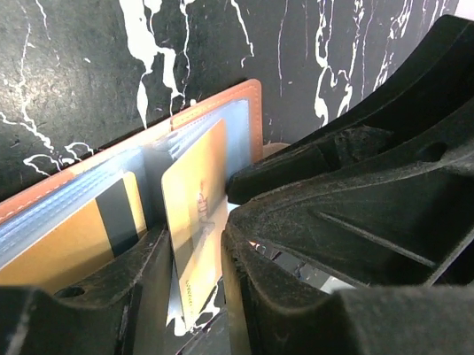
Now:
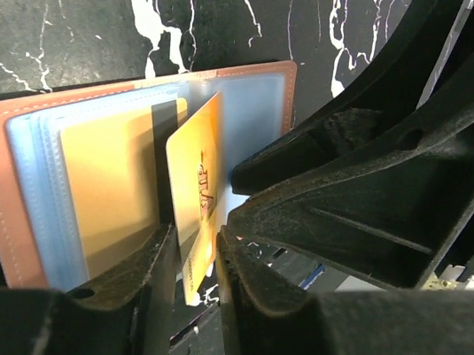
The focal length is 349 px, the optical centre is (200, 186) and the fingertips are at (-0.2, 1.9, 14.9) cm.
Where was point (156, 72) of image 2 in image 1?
[148, 96]
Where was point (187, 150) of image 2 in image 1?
[185, 181]
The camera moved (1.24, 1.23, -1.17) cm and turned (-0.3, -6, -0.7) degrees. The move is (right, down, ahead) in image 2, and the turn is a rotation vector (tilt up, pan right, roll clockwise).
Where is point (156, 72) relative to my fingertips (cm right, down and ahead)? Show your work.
Match in image 1: (148, 96)
Lens distortion: small
Corrected for the turn = (148, 96) rotated by (0.3, 6, 0.7) degrees = (186, 95)
Shift in x = 186 - 156 = 30 px
Pixels from centre = 186 - 200 = -14 px
Depth = (focal length * move right - pixels from centre * move ahead) / shift = (349 * 1.24 - (-14) * (-1.17)) / 30 = (432.76 - 16.38) / 30 = 416.38 / 30 = 13.9 cm
Right of the camera = (x - centre x) * depth / focal length = (156 - 200) * 13.9 / 349 = -1.8 cm
Down from the camera = (y - centre y) * depth / focal length = (72 - 186) * 13.9 / 349 = -4.5 cm
From the fingertips = (right, down, depth) - fingertips = (-1.8, -4.5, 13.9) - (-0.2, 1.9, 14.9) = (-1.6, -6.4, -1.0) cm
Between the fingers? no
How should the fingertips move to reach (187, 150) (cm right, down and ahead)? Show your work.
Match in image 1: (185, 181)
Lens distortion: small
Corrected for the turn = (185, 181) rotated by (0.3, 6, 0.7) degrees = (222, 179)
Shift in x = 222 - 187 = 35 px
Pixels from centre = 222 - 200 = 22 px
Depth = (focal length * move right - pixels from centre * move ahead) / shift = (349 * 1.24 - 22 * (-1.17)) / 35 = (432.76 - (-25.74)) / 35 = 458.5 / 35 = 13.1 cm
Right of the camera = (x - centre x) * depth / focal length = (187 - 200) * 13.1 / 349 = -0.5 cm
Down from the camera = (y - centre y) * depth / focal length = (150 - 186) * 13.1 / 349 = -1.4 cm
From the fingertips = (right, down, depth) - fingertips = (-0.5, -1.4, 13.1) - (-0.2, 1.9, 14.9) = (-0.3, -3.3, -1.8) cm
Between the fingers? no
